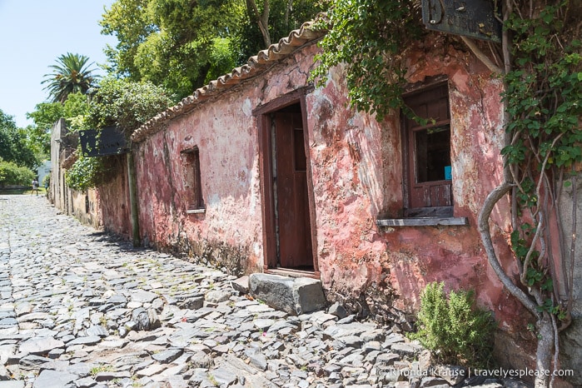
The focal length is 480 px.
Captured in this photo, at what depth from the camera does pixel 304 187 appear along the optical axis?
21.7ft

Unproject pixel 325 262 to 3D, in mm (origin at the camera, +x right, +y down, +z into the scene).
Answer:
(378, 761, 5270)

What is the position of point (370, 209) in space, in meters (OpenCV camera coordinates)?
(0.77, 0.15, 4.61)

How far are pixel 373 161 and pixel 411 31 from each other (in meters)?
1.24

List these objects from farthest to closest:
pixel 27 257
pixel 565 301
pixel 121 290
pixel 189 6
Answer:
1. pixel 189 6
2. pixel 27 257
3. pixel 121 290
4. pixel 565 301

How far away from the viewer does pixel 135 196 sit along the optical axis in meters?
12.2

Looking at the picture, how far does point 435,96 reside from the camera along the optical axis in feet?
13.8

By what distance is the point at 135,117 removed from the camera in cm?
1176

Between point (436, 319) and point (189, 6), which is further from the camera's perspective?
point (189, 6)

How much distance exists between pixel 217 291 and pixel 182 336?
148 centimetres

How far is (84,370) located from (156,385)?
0.84m

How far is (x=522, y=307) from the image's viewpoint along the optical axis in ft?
10.9

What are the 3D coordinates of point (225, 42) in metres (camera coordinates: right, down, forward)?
(-2.31, -5.33, 16.69)

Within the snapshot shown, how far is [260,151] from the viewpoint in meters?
6.46

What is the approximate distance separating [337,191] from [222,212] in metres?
3.08

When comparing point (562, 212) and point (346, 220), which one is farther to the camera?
point (346, 220)

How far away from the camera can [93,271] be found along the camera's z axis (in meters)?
8.54

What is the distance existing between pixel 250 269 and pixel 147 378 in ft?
9.48

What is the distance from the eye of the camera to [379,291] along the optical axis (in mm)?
4539

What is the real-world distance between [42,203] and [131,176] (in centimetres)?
2226

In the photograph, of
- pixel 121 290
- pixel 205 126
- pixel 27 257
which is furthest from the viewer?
pixel 27 257

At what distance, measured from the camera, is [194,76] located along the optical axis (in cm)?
1625

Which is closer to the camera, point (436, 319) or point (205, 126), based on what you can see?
point (436, 319)
